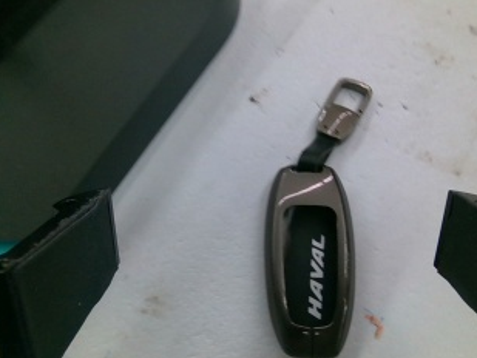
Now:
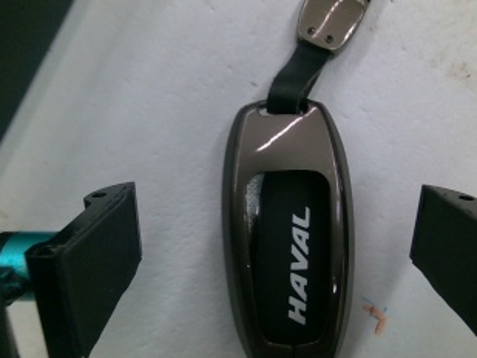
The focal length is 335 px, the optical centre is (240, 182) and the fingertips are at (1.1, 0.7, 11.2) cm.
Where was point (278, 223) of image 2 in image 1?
[302, 245]
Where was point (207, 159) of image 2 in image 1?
[255, 203]
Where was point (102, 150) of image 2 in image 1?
[184, 193]
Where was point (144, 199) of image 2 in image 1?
[209, 227]
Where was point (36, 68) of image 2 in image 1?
[150, 141]
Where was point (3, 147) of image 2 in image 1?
[120, 187]
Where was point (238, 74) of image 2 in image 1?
[277, 151]
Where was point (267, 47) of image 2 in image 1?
[297, 136]
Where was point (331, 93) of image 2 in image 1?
[339, 166]
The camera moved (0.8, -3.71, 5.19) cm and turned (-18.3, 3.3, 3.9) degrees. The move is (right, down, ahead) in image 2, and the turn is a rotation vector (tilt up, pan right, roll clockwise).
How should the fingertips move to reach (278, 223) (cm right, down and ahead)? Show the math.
Same point in image 1: (302, 245)
Lens distortion: small
With the camera's turn undone = (302, 245) rotated by (18.3, -3.3, -3.9) degrees = (282, 133)
Shift in y = 133 - 223 = -90 px
Pixels from centre = 133 - 182 = -49 px
Depth = (focal length * move down - pixels from centre * move ahead) / shift = (335 * (-3.71) - (-49) * 5.19) / (-90) = (-1242.85 - (-254.31)) / (-90) = -988.54 / (-90) = 11.0 cm
Right of the camera = (x - centre x) * depth / focal length = (278 - 240) * 11.0 / 335 = 1.2 cm
Down from the camera = (y - centre y) * depth / focal length = (223 - 182) * 11.0 / 335 = 1.3 cm
From the fingertips = (right, down, depth) - fingertips = (1.2, 1.3, 11.0) - (1.1, 0.7, 11.2) = (0.1, 0.6, -0.2) cm
Between the fingers? yes
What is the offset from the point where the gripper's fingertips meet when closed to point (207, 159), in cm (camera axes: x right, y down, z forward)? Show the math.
Same point in image 1: (255, 203)
Lens distortion: small
With the camera's turn undone = (255, 203) rotated by (18.3, -3.3, -3.9) degrees = (233, 94)
Shift in y = 94 - 159 = -65 px
Pixels from centre = 94 - 182 = -88 px
Depth = (focal length * move down - pixels from centre * move ahead) / shift = (335 * (-3.71) - (-88) * 5.19) / (-65) = (-1242.85 - (-456.72)) / (-65) = -786.13 / (-65) = 12.1 cm
Right of the camera = (x - centre x) * depth / focal length = (207 - 240) * 12.1 / 335 = -1.2 cm
Down from the camera = (y - centre y) * depth / focal length = (159 - 182) * 12.1 / 335 = -0.8 cm
From the fingertips = (right, down, depth) - fingertips = (-1.2, -0.8, 12.1) - (1.1, 0.7, 11.2) = (-2.3, -1.5, 0.9) cm
Between the fingers? maybe
